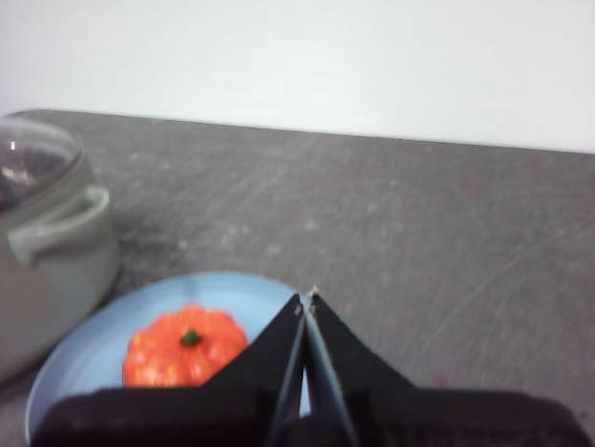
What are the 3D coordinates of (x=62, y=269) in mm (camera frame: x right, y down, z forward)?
(-164, 32, 304)

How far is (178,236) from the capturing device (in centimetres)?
48.8

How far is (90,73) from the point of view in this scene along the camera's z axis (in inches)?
35.53

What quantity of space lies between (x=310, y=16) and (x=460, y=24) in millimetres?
240

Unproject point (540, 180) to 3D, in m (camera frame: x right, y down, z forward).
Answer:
(0.335, -0.059, 0.589)

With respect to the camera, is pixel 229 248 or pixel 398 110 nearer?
pixel 229 248

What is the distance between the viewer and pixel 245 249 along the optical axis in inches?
18.25

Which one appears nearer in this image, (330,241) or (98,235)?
(98,235)

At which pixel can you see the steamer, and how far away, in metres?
(32, 242), 0.271 metres

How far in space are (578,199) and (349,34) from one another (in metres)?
0.428

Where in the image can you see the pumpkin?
[187,348]

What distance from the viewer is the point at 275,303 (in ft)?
1.194

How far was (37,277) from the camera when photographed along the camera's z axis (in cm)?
29.0

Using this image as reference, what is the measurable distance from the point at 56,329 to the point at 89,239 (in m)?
0.067

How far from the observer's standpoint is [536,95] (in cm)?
67.3

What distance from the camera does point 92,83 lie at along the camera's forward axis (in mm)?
912

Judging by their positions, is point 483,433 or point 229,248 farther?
point 229,248

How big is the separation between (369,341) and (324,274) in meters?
0.094

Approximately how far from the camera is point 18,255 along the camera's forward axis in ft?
0.896
